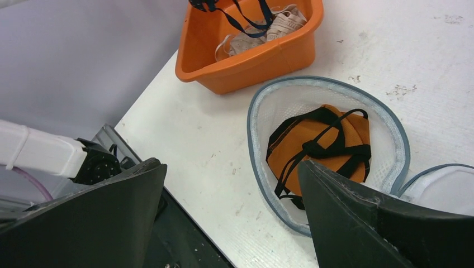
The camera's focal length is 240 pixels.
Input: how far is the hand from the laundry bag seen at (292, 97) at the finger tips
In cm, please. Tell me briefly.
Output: The separation between the fingertips and the laundry bag seen at (292, 97) measures 18.6 cm.
